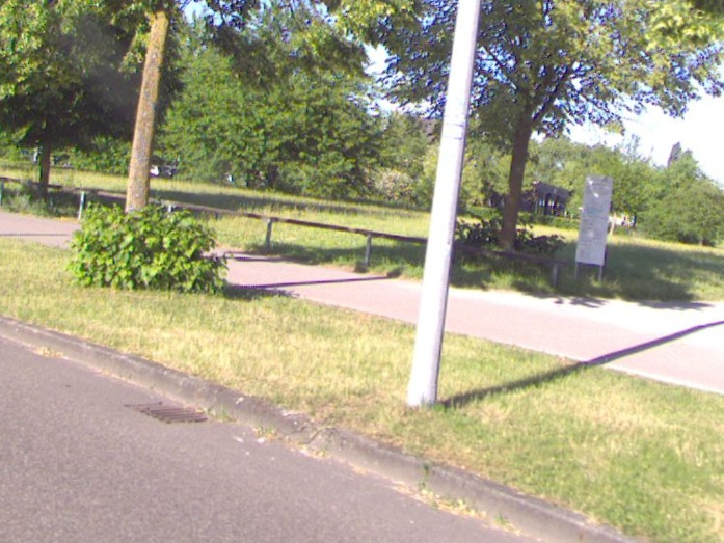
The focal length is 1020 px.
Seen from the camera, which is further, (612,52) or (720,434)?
(612,52)

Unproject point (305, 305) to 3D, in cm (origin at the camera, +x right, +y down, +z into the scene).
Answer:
(-68, 39, 1228)

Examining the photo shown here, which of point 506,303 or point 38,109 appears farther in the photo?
point 38,109

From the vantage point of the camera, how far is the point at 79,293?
10.8 m

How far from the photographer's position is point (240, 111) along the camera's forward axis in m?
47.0

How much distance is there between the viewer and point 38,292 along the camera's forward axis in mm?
10573

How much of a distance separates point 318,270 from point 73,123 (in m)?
10.5

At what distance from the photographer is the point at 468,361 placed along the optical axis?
32.5 ft

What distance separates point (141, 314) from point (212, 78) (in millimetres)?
40783

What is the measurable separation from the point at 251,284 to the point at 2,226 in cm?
666

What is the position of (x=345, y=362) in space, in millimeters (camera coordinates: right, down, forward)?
(-153, 753, 8943)

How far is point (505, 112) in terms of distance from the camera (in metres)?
15.6

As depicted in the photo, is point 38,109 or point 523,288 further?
point 38,109

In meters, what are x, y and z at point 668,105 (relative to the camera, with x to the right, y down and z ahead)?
(5.06, -2.66, 17.01)

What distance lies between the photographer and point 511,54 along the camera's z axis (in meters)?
17.0

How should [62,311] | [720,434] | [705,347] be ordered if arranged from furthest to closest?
[705,347] → [62,311] → [720,434]

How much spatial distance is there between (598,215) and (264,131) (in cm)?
3036

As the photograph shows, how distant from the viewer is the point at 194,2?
12431mm

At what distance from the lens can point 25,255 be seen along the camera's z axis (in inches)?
560

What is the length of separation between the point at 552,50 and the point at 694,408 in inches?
293

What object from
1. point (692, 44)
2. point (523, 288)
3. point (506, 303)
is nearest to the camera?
point (692, 44)

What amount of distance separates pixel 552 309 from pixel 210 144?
35928mm

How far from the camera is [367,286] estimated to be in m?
15.5
